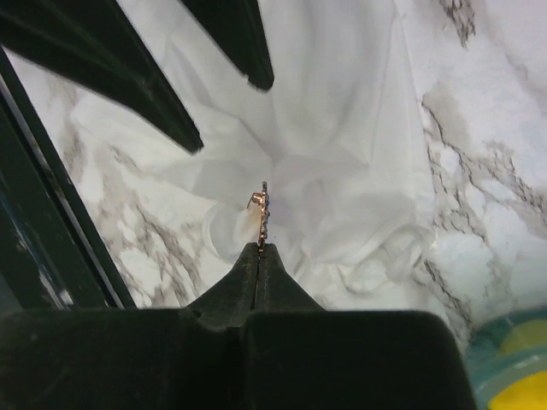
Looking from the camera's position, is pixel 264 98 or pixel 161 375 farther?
pixel 264 98

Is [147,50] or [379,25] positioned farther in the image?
[379,25]

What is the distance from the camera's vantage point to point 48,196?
0.363 meters

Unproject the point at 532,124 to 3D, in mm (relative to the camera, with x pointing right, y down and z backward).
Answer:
(188, -61, -243)

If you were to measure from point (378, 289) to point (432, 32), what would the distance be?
0.214m

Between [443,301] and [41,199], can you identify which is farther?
[41,199]

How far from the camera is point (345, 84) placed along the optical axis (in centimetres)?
26.0

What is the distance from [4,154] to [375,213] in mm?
389

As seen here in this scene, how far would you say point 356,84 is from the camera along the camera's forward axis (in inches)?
10.17

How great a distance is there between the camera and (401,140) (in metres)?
0.264

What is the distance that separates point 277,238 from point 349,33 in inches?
7.01

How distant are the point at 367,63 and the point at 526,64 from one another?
0.360ft

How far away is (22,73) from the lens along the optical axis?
326 mm

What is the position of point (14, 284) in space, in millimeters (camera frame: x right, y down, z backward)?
(-321, 95, -406)

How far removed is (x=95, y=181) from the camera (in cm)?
34.2

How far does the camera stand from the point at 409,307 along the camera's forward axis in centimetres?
30.5

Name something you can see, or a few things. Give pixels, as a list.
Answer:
- brooch (263, 214)

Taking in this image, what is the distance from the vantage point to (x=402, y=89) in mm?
255
